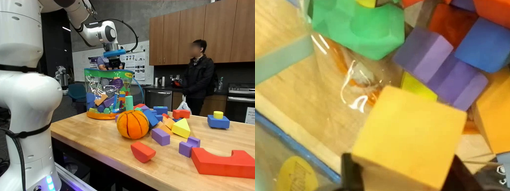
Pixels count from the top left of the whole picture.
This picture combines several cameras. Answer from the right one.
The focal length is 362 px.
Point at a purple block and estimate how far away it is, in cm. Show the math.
Position in the image: (424, 52)
Edges: (405, 39), (440, 66)
Span in pixels = sqrt((440 - 405)^2 + (66 - 39)^2) = 44 px
Actual span ≈ 3.8 cm
Depth = focal length * actual span / span in pixels = 362 * 3.8 / 44 = 31.3 cm
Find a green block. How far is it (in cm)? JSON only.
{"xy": [360, 26], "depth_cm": 31.9}
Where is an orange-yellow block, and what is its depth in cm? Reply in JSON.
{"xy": [410, 134], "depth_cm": 14.5}
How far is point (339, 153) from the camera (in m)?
0.427
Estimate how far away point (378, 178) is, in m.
0.152
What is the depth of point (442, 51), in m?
0.293
